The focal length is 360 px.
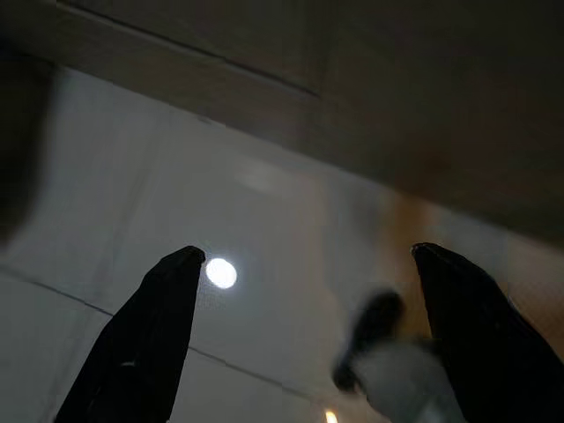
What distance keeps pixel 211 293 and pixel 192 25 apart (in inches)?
17.84

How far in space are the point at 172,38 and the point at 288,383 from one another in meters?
0.56

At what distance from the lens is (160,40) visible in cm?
37.7

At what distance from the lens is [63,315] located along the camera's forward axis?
2.146ft

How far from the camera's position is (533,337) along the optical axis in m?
0.07

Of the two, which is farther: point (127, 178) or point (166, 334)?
point (127, 178)

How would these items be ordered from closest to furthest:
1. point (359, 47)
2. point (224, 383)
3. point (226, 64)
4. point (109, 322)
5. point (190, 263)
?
point (109, 322) → point (190, 263) → point (359, 47) → point (226, 64) → point (224, 383)

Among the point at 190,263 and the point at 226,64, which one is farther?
the point at 226,64

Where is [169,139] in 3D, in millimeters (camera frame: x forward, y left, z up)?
(673, 216, 133)

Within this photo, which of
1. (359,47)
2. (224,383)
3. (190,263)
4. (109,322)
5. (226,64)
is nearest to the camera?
(109,322)

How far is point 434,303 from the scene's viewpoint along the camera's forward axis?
102 millimetres

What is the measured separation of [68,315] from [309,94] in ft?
1.96

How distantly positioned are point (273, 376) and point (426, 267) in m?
0.59

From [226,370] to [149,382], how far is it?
0.62 meters

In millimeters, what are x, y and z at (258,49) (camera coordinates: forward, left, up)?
(316, 23, 142)

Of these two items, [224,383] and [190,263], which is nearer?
[190,263]

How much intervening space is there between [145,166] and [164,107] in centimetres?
11.8

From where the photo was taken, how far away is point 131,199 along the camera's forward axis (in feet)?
2.20

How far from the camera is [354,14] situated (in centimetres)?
22.0

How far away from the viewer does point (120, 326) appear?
7.4 cm

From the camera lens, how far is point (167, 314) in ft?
0.27

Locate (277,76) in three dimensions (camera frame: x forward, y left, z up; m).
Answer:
(0.356, 0.008, 0.133)

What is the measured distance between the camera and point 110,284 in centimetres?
65.6
